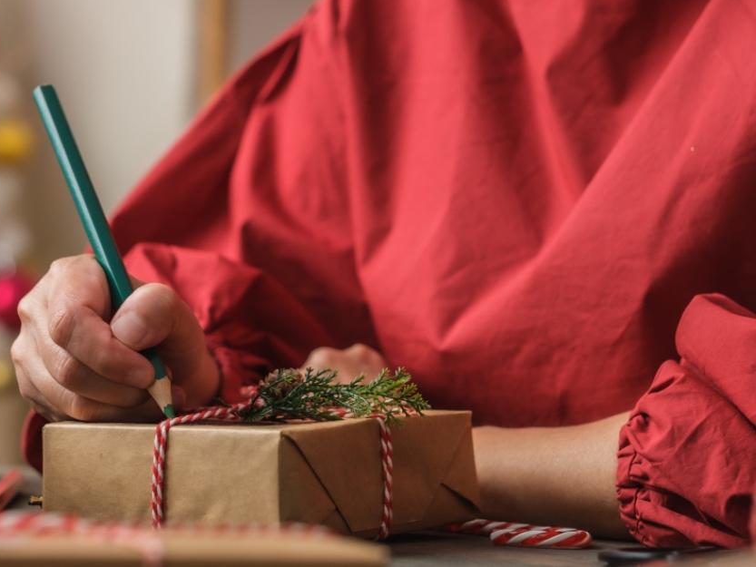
Need depth of the brown paper package at pixel [267, 473] from the camera. Roughly is fine.
72 cm

Order the surface at [446, 180] and the green colored pencil at pixel [96, 221] by distance to the camera: which is closest?
the green colored pencil at pixel [96, 221]

Tell me which of the surface at [588, 456] and the surface at [457, 162] sits nearer to the lens.
the surface at [588, 456]

What is the direct line distance between the brown paper package at pixel [267, 473] and the green colored pencil at pixel [96, 221]? Roughly is fine.
18 cm

